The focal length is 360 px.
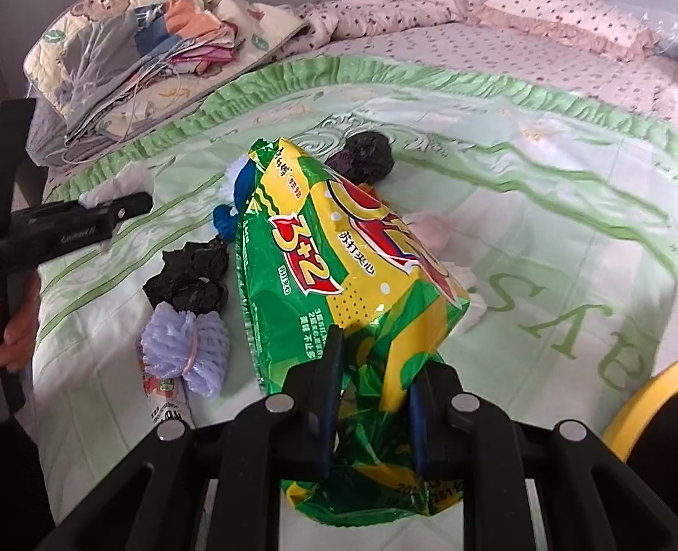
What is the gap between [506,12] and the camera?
44.14 inches

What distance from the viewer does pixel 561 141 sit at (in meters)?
0.40

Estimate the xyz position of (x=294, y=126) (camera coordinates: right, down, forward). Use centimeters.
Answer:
(-8.1, -25.7, 58.1)

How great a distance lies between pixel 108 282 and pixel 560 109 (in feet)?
2.42

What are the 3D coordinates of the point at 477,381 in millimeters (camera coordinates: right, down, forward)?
(89, 71, 213)

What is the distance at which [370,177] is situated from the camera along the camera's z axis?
38.5 cm

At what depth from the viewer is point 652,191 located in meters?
0.30

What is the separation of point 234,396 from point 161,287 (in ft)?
0.35

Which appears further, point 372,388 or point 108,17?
point 108,17

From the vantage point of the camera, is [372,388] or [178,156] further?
[178,156]

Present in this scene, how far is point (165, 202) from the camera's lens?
0.46m

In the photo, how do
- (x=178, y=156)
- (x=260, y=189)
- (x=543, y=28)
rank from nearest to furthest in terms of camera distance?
1. (x=260, y=189)
2. (x=178, y=156)
3. (x=543, y=28)

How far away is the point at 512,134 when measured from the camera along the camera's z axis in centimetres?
43.9

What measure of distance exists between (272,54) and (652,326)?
3.918ft

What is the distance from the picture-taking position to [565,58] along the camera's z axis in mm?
833

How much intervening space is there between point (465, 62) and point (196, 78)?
75.4 centimetres

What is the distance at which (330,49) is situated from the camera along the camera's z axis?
1.05 meters

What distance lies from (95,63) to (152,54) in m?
0.23

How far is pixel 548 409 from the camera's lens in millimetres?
186

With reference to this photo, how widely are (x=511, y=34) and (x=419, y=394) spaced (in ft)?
5.21

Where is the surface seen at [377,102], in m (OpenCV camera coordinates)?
(0.069, -0.325, 0.614)

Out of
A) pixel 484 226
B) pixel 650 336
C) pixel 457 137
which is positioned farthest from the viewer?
pixel 457 137

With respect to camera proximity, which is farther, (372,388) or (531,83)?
(531,83)
